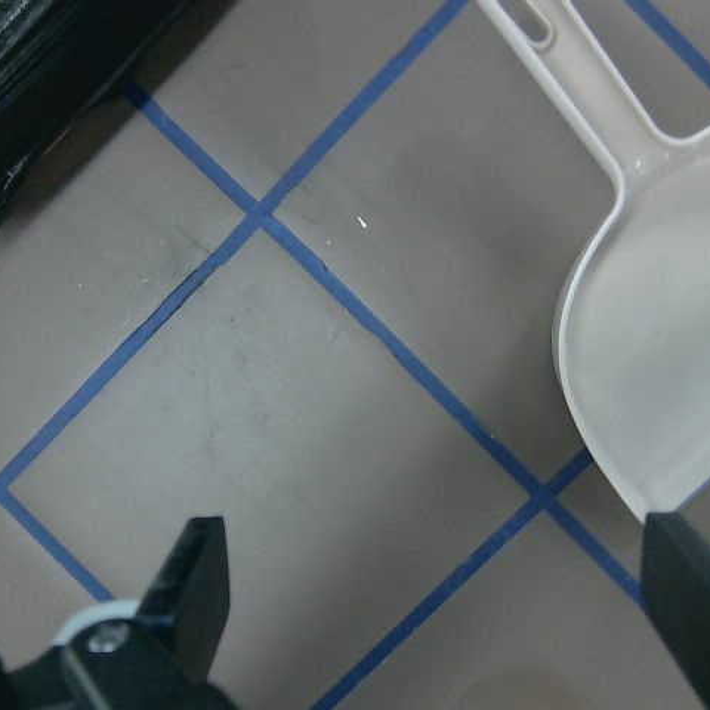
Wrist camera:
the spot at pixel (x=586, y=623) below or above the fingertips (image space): below
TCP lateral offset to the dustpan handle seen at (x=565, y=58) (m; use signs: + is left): -0.068
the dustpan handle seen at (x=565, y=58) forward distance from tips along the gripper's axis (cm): 19.6
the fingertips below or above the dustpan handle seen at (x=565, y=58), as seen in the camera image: below
